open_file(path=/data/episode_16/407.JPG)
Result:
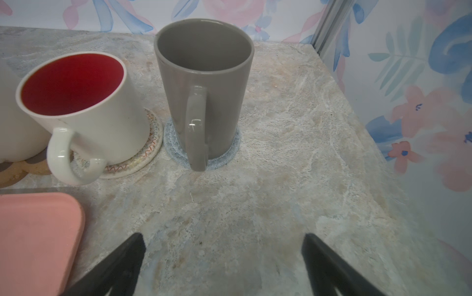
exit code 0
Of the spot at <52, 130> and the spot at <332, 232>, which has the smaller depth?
spot at <52, 130>
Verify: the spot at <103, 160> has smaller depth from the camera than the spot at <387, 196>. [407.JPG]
yes
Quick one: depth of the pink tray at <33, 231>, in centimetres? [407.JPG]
15.9
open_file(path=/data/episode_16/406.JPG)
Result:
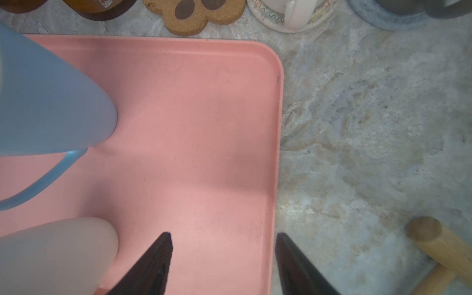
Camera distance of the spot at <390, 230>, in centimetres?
17.0
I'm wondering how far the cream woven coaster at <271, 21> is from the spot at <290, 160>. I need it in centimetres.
14.2
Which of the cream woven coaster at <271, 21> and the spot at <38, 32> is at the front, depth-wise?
cream woven coaster at <271, 21>
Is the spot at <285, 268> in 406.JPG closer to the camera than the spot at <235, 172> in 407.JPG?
yes
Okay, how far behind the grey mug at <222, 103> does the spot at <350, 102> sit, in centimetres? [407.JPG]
22.8
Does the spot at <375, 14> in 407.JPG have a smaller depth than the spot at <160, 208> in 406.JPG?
no
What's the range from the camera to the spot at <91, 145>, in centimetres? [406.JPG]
17.2
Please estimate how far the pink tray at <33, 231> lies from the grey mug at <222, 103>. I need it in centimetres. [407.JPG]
21.4
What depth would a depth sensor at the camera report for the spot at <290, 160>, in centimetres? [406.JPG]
17.9
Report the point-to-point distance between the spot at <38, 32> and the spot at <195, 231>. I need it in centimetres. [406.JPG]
30.3
